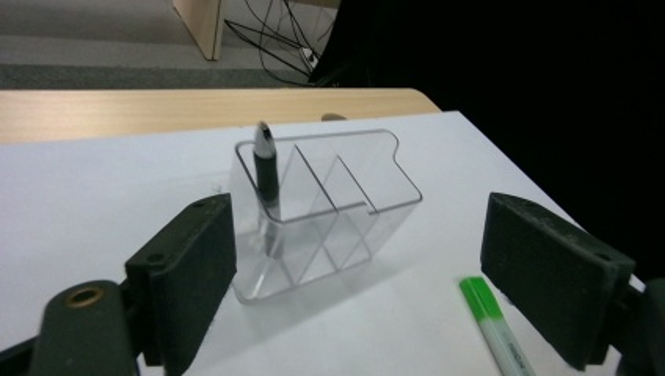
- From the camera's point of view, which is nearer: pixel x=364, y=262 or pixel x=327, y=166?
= pixel x=327, y=166
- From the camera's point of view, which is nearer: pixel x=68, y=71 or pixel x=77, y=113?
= pixel x=77, y=113
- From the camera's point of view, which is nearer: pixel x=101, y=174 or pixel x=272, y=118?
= pixel x=101, y=174
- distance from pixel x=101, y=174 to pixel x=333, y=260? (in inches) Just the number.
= 7.8
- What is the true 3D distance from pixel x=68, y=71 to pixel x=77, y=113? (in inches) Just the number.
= 51.3
